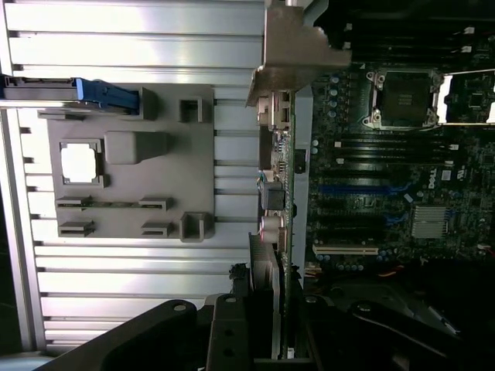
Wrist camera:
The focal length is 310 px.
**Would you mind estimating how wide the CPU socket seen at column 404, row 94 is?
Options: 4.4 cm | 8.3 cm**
8.3 cm

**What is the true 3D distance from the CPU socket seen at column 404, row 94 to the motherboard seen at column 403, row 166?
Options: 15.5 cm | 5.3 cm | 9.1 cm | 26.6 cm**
9.1 cm

